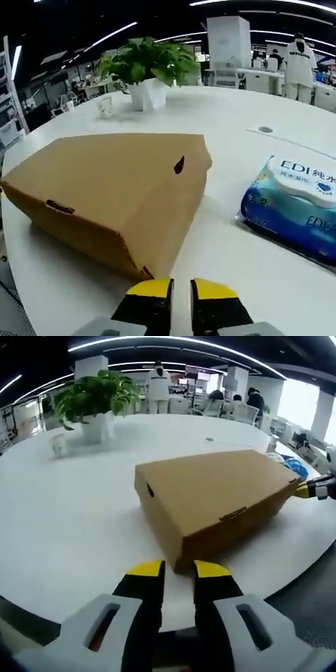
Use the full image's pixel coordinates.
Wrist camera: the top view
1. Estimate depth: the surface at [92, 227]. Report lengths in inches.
roughly 3.9 inches
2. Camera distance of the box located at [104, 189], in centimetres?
roughly 12.2 centimetres
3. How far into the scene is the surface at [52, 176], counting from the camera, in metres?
roughly 0.162 metres
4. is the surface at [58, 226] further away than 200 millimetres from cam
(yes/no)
no
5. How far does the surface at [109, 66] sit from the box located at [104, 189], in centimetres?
roughly 64.5 centimetres
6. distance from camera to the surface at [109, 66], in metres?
roughly 0.585 metres
